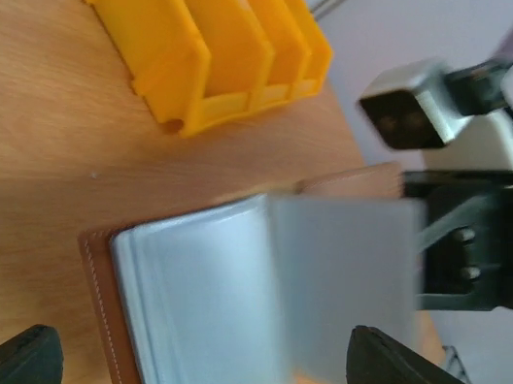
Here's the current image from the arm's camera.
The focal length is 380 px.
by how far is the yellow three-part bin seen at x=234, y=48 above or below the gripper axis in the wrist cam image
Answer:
up 2.2 in
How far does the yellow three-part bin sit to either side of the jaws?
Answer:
right 1.0 in
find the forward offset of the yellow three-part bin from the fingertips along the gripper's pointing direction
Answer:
about 13.2 in
